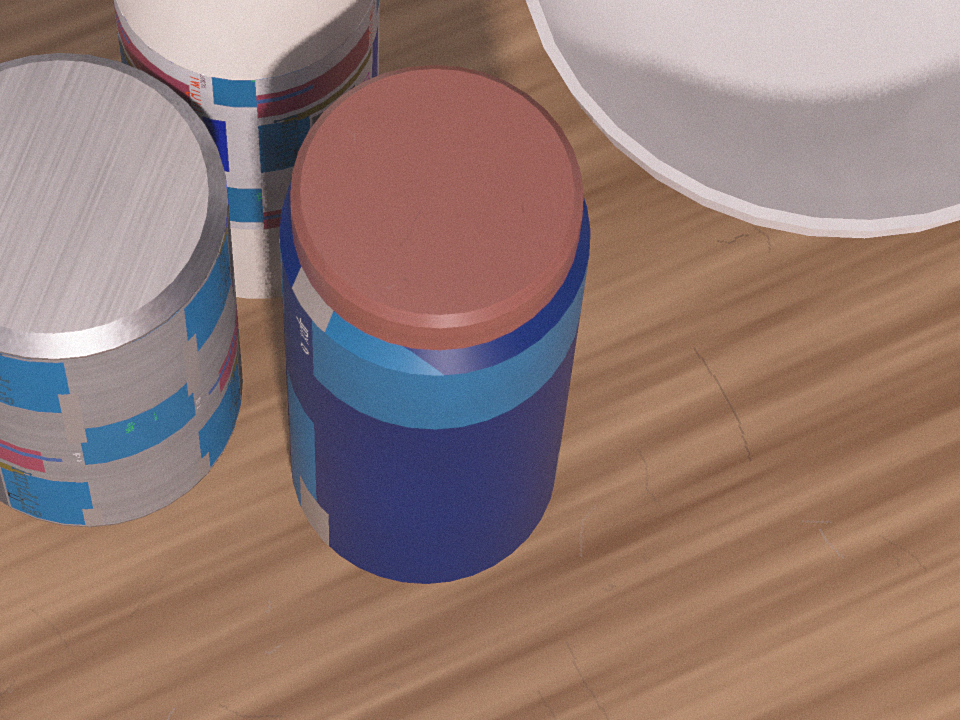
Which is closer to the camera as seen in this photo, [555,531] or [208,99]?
[208,99]

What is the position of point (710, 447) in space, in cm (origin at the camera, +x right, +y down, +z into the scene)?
(5.7, 2.2, 81.8)

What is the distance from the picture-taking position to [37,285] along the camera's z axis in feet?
2.324

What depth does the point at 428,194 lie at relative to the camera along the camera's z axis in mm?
672

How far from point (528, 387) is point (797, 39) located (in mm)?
194

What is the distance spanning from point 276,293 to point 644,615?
4.84 inches

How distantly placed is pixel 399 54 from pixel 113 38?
7.4cm

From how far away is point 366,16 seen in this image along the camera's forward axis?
28.85 inches

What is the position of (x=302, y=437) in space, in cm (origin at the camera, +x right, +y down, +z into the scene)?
(-4.0, 1.8, 75.4)

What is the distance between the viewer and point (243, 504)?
2.649 feet

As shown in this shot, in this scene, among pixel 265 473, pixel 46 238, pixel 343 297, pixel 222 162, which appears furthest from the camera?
pixel 265 473

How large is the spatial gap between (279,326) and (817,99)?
0.151 metres

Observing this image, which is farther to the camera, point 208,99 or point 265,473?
point 265,473

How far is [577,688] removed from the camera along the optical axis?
792 millimetres

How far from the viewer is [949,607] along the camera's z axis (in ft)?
2.635

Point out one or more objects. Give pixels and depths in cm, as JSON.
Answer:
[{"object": "jar", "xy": [430, 319], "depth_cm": 66.2}]

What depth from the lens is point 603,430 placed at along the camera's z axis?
2.685ft

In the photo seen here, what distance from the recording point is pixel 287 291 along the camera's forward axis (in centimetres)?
69.4
